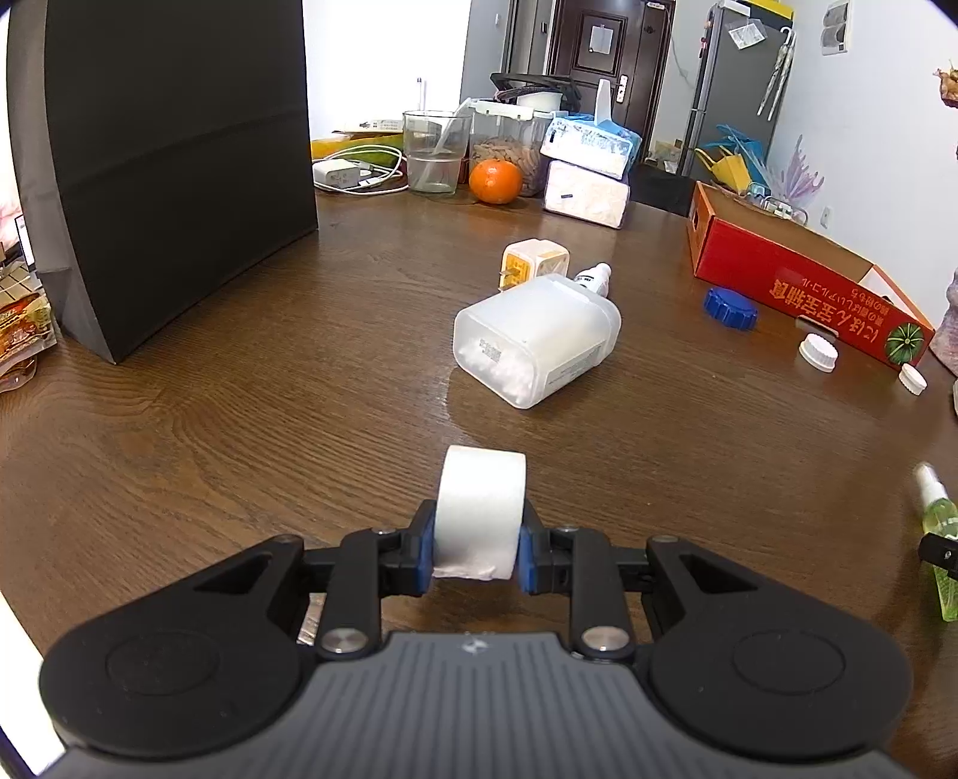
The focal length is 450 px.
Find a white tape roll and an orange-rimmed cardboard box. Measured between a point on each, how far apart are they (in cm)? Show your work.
White tape roll: at (484, 482), depth ≈ 12.8 cm
Orange-rimmed cardboard box: at (746, 250), depth ≈ 38.0 cm
Gap across the image ≈ 32.7 cm
Depth gap = 38.0 - 12.8 = 25.2 cm
Total distance = sqrt(gap across the image^2 + depth gap^2) = sqrt(32.7^2 + 25.2^2) = 41.3 cm
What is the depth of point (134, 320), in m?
0.244
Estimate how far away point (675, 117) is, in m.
3.534
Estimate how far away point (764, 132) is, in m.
2.114
